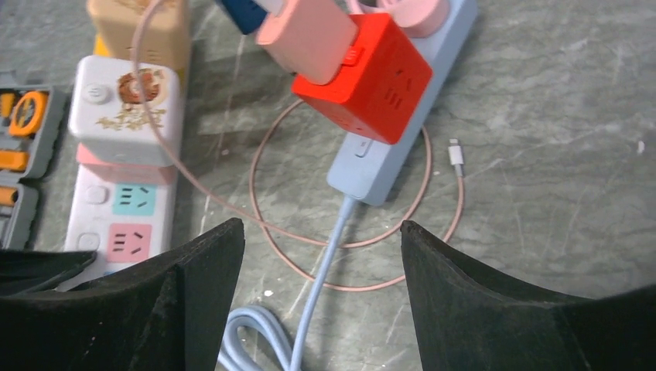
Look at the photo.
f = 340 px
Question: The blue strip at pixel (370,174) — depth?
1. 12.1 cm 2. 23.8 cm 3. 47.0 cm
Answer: 2

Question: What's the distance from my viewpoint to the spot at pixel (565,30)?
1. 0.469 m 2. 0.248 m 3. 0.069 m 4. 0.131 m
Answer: 2

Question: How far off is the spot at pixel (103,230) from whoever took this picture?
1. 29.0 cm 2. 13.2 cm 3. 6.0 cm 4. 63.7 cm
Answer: 1

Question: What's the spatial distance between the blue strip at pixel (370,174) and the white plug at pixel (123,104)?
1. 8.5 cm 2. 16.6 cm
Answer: 2

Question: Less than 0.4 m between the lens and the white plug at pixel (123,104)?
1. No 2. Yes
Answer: 2

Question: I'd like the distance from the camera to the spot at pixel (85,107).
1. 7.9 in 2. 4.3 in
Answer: 1

